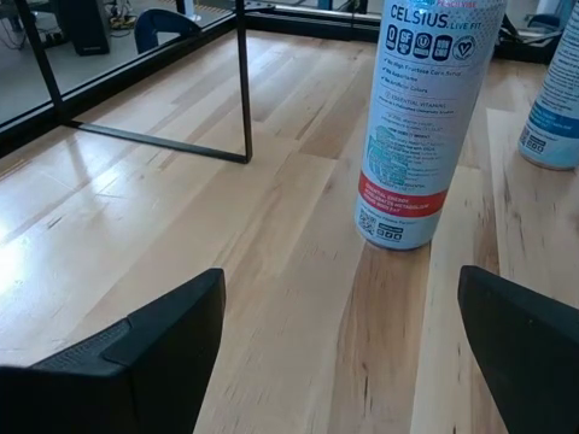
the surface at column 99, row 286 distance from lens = 24 cm
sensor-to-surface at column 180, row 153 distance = 36 cm
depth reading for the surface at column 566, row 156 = 33 cm
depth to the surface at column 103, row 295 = 23 cm
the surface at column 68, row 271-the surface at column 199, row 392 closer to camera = the surface at column 199, row 392
